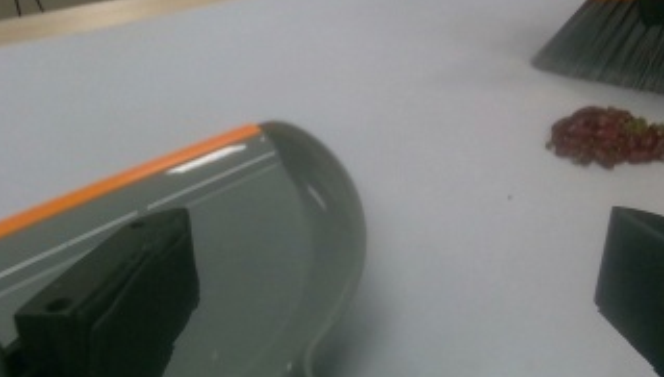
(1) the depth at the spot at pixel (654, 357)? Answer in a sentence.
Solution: Along the camera's viewing axis, the spot at pixel (654, 357) is 7.3 cm out.
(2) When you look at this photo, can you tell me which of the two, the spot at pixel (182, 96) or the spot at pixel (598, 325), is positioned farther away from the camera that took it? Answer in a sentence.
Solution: Given the spot at pixel (182, 96) and the spot at pixel (598, 325), the farther one from the lens is the spot at pixel (182, 96).
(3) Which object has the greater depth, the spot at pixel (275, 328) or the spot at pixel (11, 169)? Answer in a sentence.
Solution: Seen from the camera, of the spot at pixel (275, 328) and the spot at pixel (11, 169) the further one is the spot at pixel (11, 169).
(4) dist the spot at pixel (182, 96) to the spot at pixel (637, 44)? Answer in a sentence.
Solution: The vector from the spot at pixel (182, 96) to the spot at pixel (637, 44) has a length of 35.3 cm.
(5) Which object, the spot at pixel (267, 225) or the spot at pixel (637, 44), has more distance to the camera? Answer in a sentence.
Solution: Checking the spot at pixel (267, 225) against the spot at pixel (637, 44), the farther from the camera turns out to be the spot at pixel (637, 44).
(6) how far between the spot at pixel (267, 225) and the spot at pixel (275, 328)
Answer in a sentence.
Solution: In the real scene, the spot at pixel (267, 225) and the spot at pixel (275, 328) are separated by 5.2 cm, point to point.
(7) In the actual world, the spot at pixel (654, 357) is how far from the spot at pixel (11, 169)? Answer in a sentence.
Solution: The distance separating the spot at pixel (654, 357) and the spot at pixel (11, 169) is roughly 27.3 cm.
